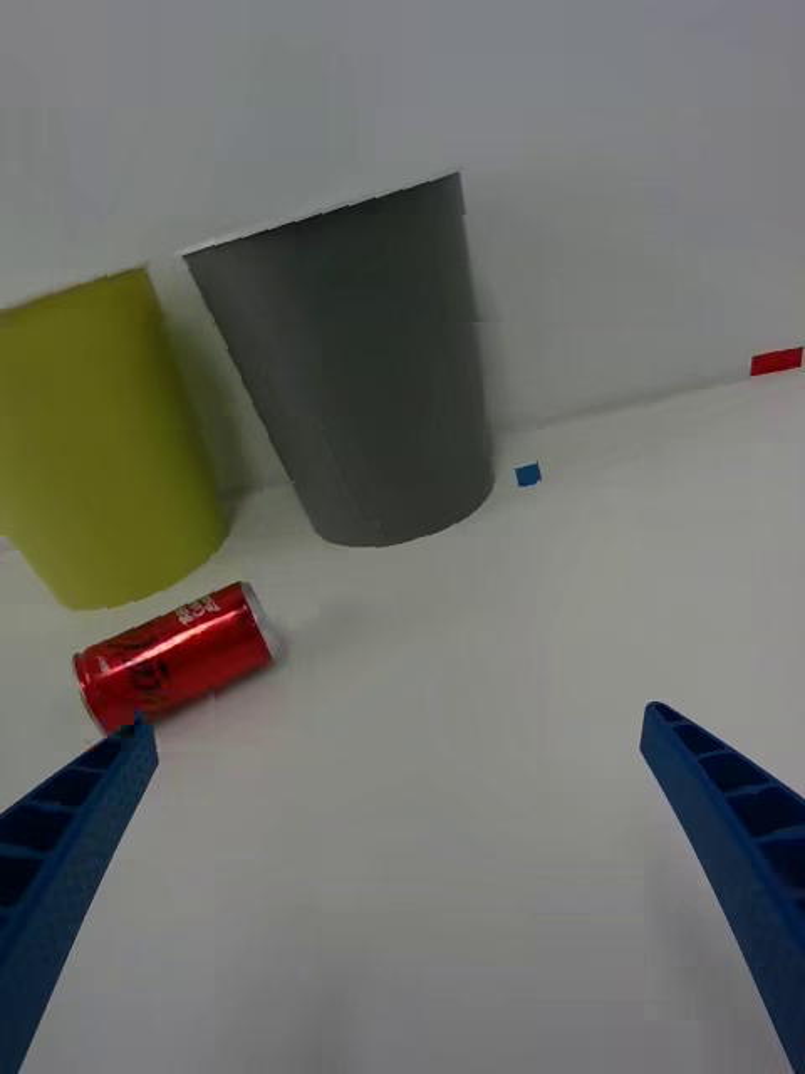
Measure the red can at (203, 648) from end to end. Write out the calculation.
Real size: about 10.4 cm
Edges: (85, 701), (268, 619)
Size in pixels = sqrt((268 - 85)^2 + (701 - 619)^2) = 201 px
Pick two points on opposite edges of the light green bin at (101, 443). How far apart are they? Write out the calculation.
Real size: about 22.9 cm
Edges: (43, 298), (140, 600)
Size in pixels = sqrt((140 - 43)^2 + (600 - 298)^2) = 317 px
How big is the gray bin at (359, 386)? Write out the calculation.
Real size: about 28.3 cm
Edges: (314, 201), (451, 524)
Size in pixels = sqrt((451 - 314)^2 + (524 - 201)^2) = 351 px
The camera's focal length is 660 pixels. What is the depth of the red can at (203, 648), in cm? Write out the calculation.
Depth = focal length * real size / size in pixels = 660 * 10.4 / 201 = 34.1 cm
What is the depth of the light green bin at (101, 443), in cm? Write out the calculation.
Depth = focal length * real size / size in pixels = 660 * 22.9 / 317 = 47.7 cm
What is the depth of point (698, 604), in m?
0.347
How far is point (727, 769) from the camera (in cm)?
13.2
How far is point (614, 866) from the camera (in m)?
0.237
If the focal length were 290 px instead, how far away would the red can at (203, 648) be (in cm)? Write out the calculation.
Depth = focal length * real size / size in pixels = 290 * 10.4 / 201 = 15.0 cm
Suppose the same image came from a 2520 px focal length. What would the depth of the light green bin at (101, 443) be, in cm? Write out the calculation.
Depth = focal length * real size / size in pixels = 2520 * 22.9 / 317 = 182.0 cm
